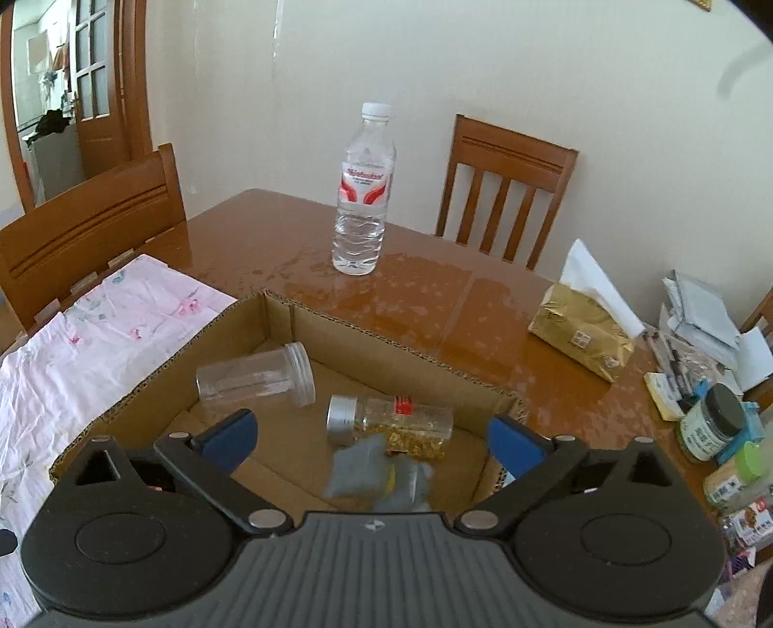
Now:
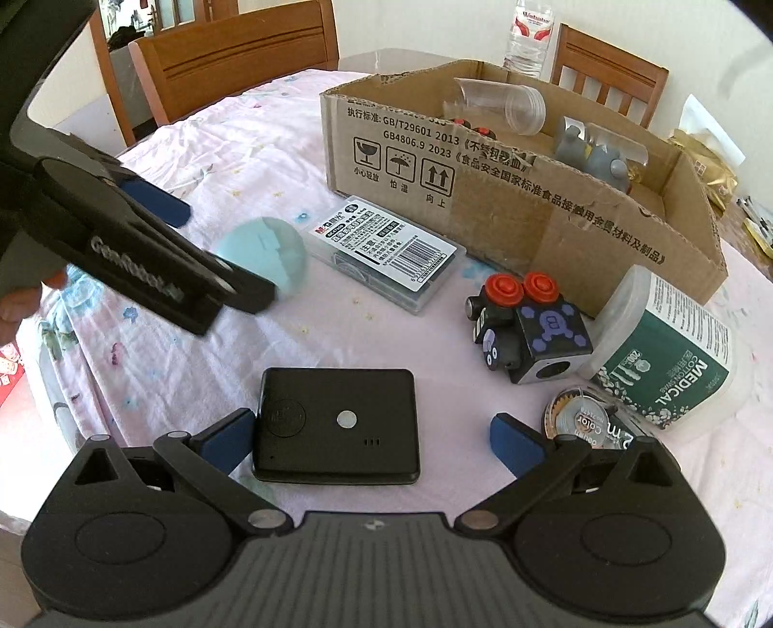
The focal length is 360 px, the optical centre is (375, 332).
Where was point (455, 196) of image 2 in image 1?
hidden
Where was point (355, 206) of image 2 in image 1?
hidden
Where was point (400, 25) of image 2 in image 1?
[294, 127]
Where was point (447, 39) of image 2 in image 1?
[340, 141]
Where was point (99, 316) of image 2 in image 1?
out of view
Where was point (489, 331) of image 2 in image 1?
out of view
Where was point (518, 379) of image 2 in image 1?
out of view
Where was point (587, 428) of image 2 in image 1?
out of view
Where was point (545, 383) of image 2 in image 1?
out of view
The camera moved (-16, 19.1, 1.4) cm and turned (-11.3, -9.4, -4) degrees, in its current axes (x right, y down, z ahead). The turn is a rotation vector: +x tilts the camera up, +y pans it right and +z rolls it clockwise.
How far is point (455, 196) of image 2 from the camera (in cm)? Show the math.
In image 1: hidden, so can't triangulate
Depth by eye ≈ 18.5 cm
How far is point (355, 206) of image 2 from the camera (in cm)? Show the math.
In image 1: hidden, so can't triangulate
Depth by eye ≈ 21.9 cm
